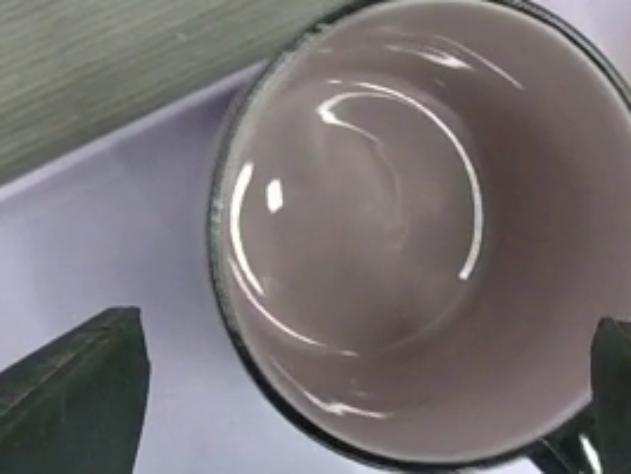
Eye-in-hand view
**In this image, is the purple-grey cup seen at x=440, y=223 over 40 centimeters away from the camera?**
No.

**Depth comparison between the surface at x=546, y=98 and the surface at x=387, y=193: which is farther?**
The surface at x=387, y=193.

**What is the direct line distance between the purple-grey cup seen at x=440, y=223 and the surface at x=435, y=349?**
Approximately 3.4 centimeters.

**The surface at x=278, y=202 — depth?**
Approximately 23.9 centimeters.

